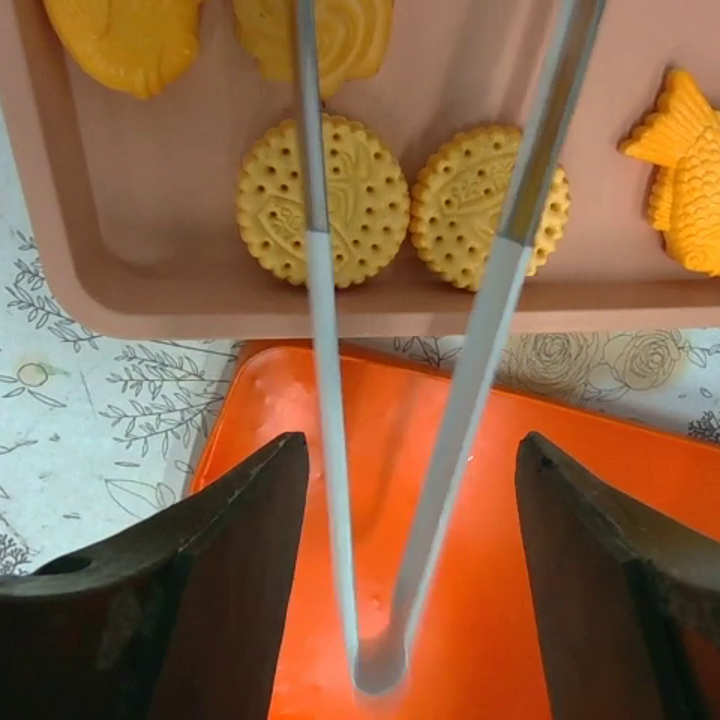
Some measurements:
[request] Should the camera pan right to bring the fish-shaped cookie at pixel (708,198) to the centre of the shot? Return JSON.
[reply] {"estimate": "yes"}
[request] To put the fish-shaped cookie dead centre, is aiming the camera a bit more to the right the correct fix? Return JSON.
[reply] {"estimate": "yes"}
